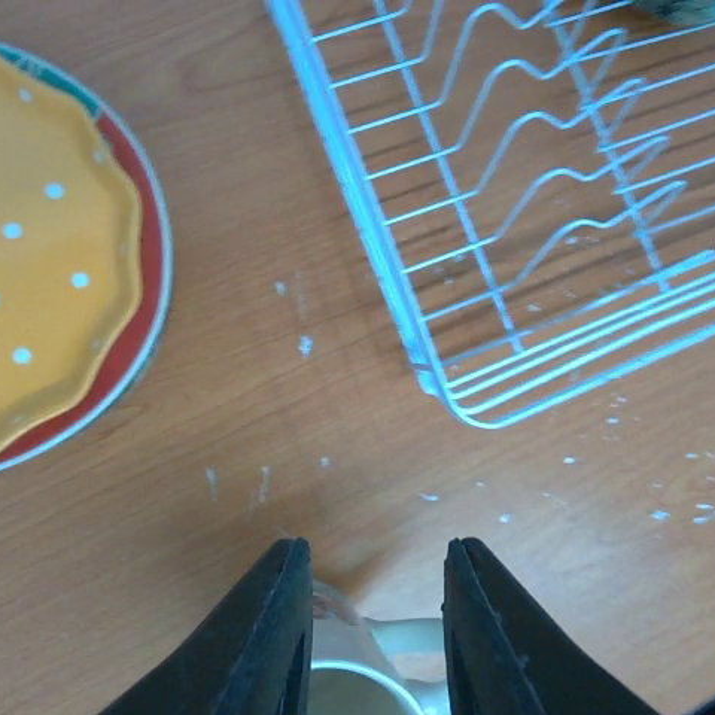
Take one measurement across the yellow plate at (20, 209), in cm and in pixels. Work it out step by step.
Real span ≈ 17.0 cm
Edges: (18, 70), (18, 434)
Span in pixels = 434 − 70 = 364 px
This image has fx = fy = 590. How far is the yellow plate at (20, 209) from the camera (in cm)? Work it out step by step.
Depth = focal length × real span ÷ span in pixels = 590 × 17.0 ÷ 364 = 27.6 cm
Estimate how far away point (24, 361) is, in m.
0.271
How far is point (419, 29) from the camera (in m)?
0.380
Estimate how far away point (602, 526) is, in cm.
38.0
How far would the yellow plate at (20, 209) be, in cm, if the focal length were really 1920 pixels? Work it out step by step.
Depth = focal length × real span ÷ span in pixels = 1920 × 17.0 ÷ 364 = 89.7 cm
